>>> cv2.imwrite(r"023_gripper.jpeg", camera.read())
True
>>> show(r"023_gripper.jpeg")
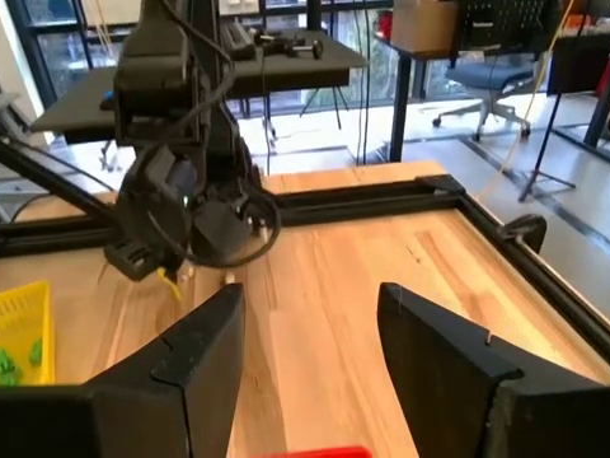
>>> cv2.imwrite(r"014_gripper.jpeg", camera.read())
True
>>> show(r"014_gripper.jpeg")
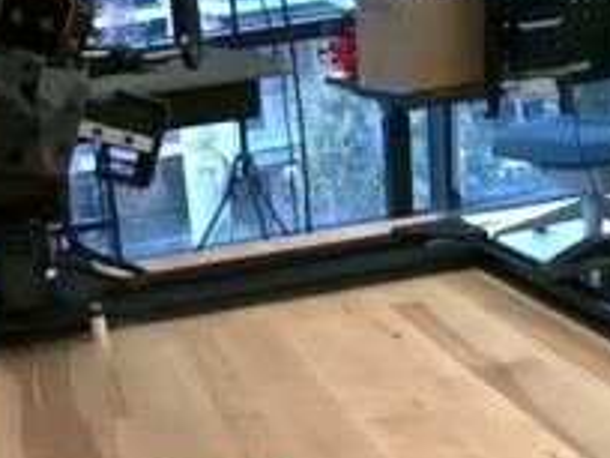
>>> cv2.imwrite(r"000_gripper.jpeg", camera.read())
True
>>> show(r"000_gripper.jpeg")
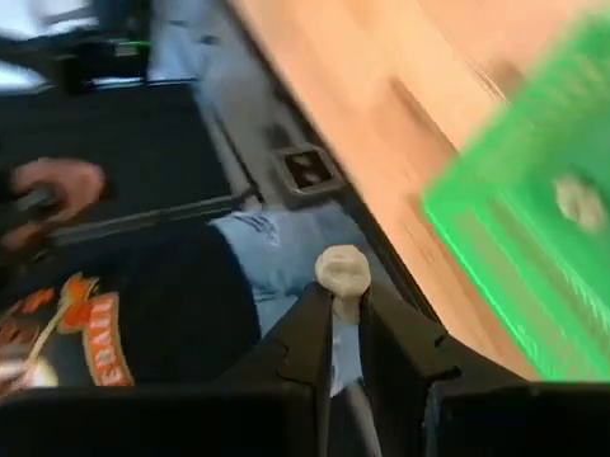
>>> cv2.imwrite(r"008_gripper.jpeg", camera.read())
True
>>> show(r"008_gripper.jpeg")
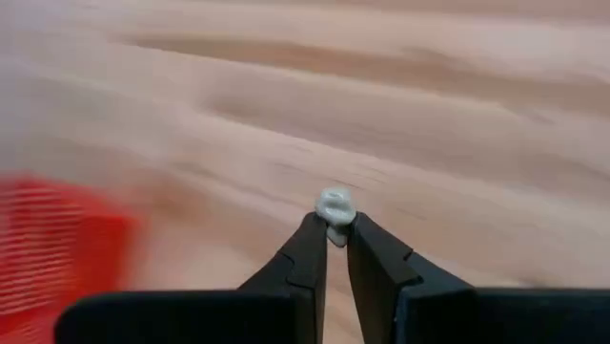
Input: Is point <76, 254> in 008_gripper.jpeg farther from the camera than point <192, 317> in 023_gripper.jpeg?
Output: yep
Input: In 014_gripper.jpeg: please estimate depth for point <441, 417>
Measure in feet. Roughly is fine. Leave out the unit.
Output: 2
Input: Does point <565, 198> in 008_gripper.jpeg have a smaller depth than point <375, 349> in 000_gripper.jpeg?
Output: nope
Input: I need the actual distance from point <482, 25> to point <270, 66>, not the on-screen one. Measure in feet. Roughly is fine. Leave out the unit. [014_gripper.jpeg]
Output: 5
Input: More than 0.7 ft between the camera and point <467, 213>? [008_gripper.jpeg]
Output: nope
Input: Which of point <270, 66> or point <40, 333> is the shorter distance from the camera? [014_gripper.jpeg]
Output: point <40, 333>
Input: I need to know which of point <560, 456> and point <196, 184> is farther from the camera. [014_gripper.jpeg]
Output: point <196, 184>
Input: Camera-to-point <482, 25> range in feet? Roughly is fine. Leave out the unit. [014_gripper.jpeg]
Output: 8
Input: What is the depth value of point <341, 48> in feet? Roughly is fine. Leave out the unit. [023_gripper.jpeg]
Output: 3
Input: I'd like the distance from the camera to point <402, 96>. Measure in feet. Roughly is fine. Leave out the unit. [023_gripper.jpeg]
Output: 8
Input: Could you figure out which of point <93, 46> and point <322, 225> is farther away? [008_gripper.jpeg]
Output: point <93, 46>
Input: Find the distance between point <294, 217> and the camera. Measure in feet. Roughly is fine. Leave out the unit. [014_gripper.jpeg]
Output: 12
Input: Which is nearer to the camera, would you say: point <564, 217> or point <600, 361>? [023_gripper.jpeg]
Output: point <600, 361>
